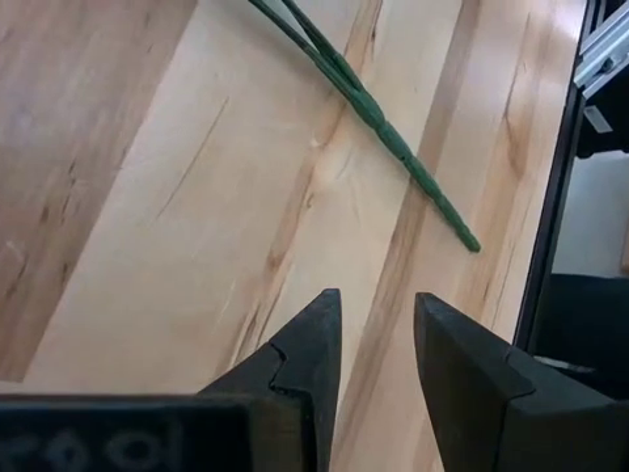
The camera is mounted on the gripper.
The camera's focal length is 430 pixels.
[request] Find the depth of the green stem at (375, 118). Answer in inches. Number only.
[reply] 5.6
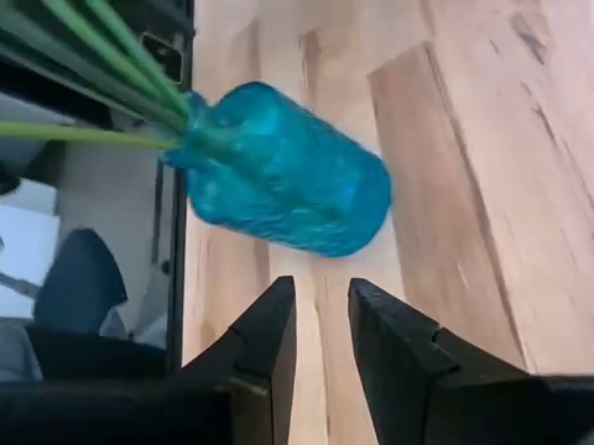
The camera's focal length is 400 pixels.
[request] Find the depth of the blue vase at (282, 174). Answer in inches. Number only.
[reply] 6.4
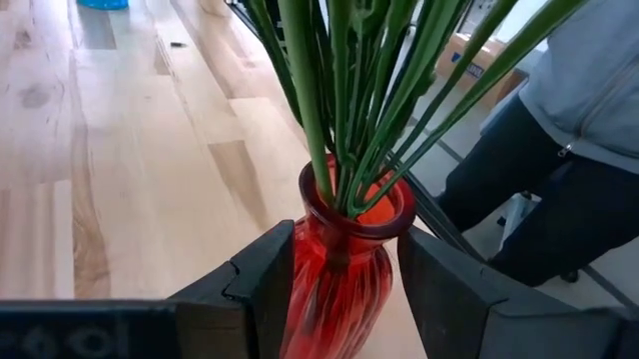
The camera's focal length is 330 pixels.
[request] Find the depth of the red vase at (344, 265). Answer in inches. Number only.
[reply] 4.2
